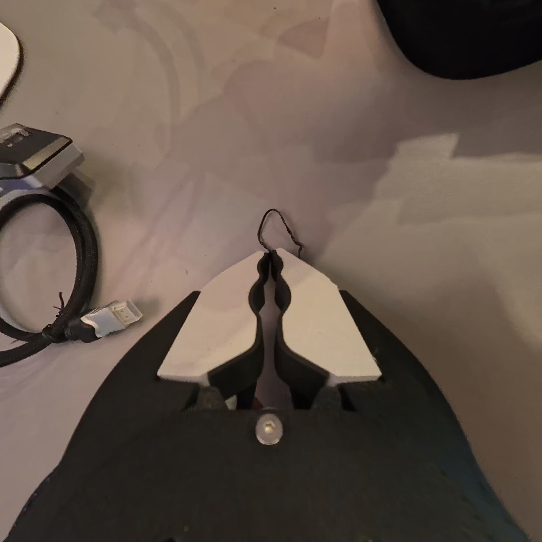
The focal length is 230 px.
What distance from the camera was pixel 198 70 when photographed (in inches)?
6.47

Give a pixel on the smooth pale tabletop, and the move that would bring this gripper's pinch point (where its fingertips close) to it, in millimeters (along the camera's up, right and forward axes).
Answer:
[322,117], offset (86, 32, 1)

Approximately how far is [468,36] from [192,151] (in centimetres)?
16.6

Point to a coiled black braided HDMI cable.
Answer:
(79, 249)

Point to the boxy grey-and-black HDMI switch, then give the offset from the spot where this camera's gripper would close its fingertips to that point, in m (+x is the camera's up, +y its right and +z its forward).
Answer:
[38,158], offset (0.058, -0.141, -0.005)

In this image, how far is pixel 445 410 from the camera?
5.6 cm

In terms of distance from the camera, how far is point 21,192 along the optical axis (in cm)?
19.5

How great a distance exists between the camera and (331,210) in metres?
0.14

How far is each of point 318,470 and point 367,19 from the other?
22.2 centimetres

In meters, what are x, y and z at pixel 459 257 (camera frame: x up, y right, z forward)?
(0.007, 0.102, 0.124)

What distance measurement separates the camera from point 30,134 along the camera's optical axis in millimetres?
154

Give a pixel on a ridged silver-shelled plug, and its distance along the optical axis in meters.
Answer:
(110, 318), 0.149 meters

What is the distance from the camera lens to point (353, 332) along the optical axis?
0.08 metres

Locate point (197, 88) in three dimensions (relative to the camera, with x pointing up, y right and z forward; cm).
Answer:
(13.1, -5.3, 16.4)

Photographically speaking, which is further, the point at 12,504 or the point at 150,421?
the point at 12,504

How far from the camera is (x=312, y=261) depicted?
0.462ft

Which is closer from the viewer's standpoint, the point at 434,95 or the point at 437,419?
the point at 437,419

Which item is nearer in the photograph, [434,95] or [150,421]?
[150,421]

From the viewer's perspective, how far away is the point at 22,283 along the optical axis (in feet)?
0.62

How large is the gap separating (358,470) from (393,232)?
120 millimetres

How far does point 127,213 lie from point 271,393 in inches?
6.45
